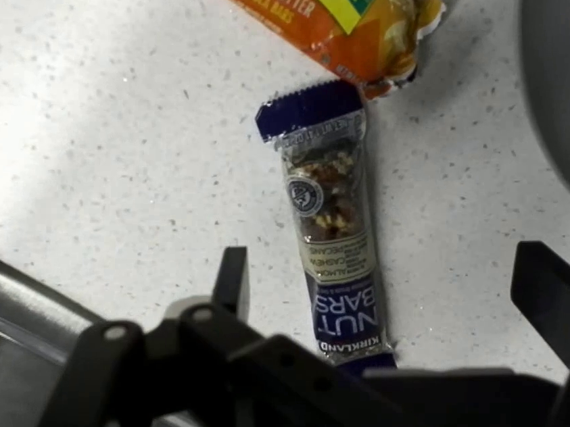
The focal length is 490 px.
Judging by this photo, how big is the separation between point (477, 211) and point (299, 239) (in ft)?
0.29

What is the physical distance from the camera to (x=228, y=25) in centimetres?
20.2

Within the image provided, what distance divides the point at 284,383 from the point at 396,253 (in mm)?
175

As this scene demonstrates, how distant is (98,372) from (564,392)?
8.2 cm

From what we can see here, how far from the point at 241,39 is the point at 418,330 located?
0.581 feet

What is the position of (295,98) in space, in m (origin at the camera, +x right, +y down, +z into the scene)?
(0.005, -0.048, 0.207)

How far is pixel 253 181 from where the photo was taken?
0.23 m

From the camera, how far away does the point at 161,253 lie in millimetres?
251

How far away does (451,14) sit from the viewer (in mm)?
198

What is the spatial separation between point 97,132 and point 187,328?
5.70 inches

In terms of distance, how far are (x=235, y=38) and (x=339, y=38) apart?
1.88 inches

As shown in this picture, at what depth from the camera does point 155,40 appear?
0.673 feet

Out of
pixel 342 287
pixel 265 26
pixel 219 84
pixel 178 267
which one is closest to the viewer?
pixel 265 26

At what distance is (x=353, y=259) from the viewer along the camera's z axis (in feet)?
0.75

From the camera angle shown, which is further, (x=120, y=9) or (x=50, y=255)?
(x=50, y=255)

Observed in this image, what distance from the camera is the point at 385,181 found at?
0.23 meters

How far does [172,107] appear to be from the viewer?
218 millimetres

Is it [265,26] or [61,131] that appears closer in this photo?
[265,26]

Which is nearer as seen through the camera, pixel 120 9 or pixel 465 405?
pixel 465 405

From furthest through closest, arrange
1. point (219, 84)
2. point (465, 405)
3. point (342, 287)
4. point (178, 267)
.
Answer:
1. point (178, 267)
2. point (342, 287)
3. point (219, 84)
4. point (465, 405)

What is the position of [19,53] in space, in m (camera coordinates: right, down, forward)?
(-0.112, -0.068, 0.208)

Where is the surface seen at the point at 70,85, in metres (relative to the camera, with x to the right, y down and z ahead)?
(-0.093, -0.056, 0.214)

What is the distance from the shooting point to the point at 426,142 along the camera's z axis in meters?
0.22
